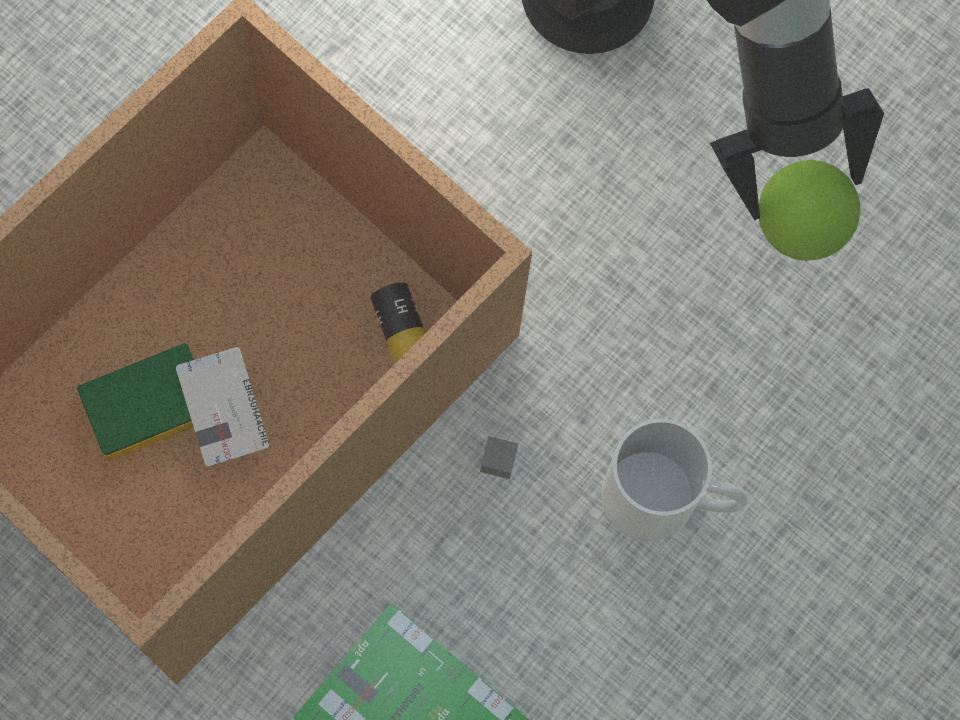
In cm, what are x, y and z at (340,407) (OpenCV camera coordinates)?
(-11.5, 3.9, 169.0)

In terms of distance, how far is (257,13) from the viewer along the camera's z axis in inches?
60.90

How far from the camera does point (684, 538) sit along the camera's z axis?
1.67 metres

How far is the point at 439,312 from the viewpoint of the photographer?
1.71 meters

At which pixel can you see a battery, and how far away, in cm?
(397, 318), 167.7 cm

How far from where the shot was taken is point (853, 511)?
168.1 centimetres

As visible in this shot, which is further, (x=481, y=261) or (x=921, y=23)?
(x=921, y=23)

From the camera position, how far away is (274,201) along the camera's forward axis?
5.697ft

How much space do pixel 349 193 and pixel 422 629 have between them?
371 mm

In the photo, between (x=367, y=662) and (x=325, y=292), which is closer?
(x=367, y=662)

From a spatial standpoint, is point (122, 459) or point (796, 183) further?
point (122, 459)

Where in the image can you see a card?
(222,406)

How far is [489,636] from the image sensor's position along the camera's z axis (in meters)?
1.65

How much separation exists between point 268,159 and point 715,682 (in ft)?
1.89

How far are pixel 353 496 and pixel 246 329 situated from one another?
0.574 feet

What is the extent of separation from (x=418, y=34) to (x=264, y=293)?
0.27m

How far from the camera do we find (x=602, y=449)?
1.69 metres

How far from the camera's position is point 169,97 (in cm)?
154.9

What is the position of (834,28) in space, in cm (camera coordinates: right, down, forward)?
(31.1, -29.1, 179.7)
